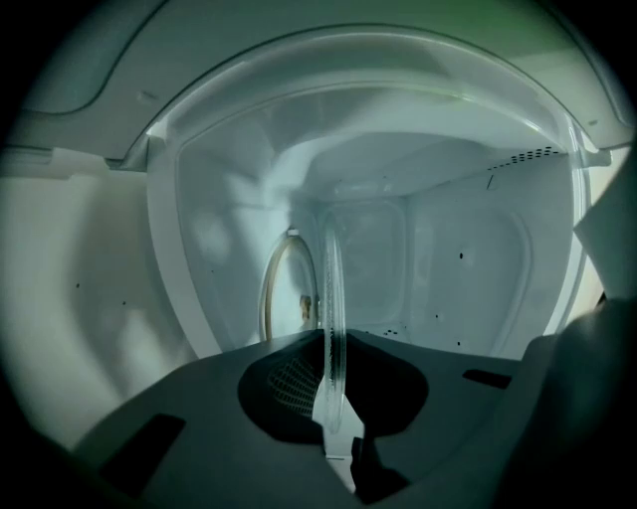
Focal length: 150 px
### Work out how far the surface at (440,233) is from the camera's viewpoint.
18.6 cm

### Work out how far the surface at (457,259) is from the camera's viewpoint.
15.7 cm

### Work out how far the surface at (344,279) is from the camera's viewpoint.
30.1 cm

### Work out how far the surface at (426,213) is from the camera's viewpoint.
21.1 cm

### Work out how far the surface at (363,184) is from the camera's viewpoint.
20.5 cm

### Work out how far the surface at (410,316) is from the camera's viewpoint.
26.5 cm

